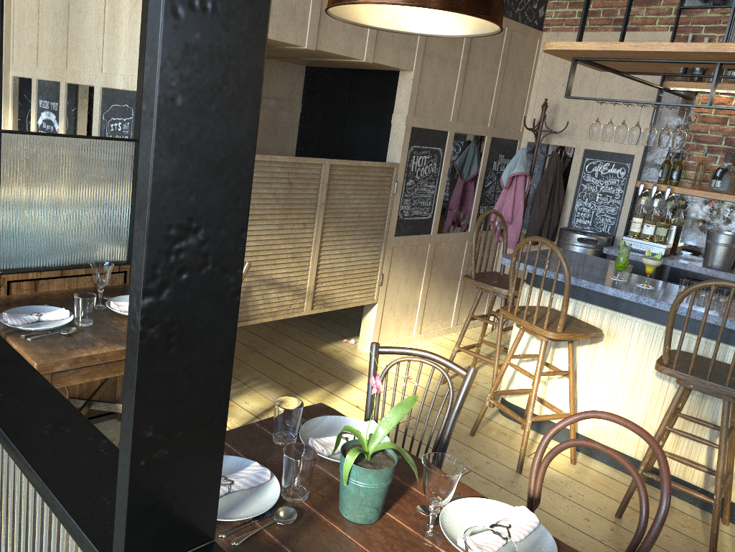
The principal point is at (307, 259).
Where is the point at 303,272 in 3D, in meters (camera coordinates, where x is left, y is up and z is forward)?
(0.03, -0.08, 3.95)

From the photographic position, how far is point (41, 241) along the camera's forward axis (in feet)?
9.21

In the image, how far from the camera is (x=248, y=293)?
3.68m

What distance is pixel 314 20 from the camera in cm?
350

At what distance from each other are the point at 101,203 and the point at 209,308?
112 inches

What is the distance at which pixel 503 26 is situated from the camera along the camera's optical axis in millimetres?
4755

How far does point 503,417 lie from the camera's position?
3.85m

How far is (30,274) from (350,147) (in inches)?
148

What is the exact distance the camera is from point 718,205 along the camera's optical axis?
4.35 m

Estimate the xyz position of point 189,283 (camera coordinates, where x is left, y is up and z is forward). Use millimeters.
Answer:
(50, -10, 268)

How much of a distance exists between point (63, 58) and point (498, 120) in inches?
128

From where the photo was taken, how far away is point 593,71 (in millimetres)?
4886

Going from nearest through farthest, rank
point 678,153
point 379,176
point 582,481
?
point 582,481 < point 379,176 < point 678,153

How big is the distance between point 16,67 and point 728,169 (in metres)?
4.70

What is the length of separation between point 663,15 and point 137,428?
5320 millimetres

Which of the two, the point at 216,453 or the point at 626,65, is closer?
the point at 216,453

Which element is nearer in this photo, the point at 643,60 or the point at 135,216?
the point at 135,216

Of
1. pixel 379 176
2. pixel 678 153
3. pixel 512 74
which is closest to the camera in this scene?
pixel 379 176

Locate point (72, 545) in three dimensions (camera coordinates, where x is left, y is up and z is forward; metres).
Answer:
(0.14, -0.17, 0.37)

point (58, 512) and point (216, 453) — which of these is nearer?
point (216, 453)

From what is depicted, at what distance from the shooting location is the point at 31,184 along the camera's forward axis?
2.72 m

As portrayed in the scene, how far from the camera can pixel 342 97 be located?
5.90m

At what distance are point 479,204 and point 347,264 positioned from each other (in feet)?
5.09
